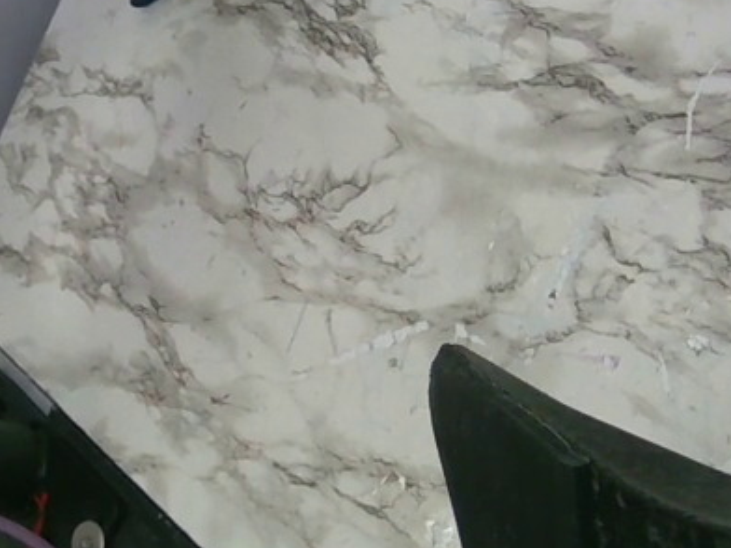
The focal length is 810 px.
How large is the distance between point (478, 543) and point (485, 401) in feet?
0.073

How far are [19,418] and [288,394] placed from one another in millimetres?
231

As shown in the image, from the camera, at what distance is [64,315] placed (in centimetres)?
56.4

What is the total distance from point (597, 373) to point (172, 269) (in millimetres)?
273

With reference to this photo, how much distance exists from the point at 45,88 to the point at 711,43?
1.653 feet

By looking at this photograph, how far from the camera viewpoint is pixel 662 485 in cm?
8.7

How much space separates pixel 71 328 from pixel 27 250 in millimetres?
97

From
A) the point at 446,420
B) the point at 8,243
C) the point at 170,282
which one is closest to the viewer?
the point at 446,420

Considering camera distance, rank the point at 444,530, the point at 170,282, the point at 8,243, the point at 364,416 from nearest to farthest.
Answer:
the point at 444,530, the point at 364,416, the point at 170,282, the point at 8,243

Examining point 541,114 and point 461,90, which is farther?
point 461,90

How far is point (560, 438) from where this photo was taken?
0.102m

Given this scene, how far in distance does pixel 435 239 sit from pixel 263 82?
170 mm

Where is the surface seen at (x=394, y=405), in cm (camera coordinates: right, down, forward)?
(1.2, 6.5, 40.9)

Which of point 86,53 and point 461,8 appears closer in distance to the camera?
point 461,8

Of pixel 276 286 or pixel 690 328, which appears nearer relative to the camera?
pixel 690 328

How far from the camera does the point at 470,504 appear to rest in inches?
5.14

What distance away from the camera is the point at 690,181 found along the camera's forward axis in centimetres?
36.2

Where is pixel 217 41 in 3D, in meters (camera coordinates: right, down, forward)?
(-0.102, -0.159, 0.543)

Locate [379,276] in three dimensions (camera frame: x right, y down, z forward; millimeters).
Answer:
(5, 1, 431)

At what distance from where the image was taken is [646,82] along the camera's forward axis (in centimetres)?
38.2

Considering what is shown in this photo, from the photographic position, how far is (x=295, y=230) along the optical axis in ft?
1.537

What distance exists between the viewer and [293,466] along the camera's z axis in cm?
43.2

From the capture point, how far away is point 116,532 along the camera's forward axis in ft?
1.594
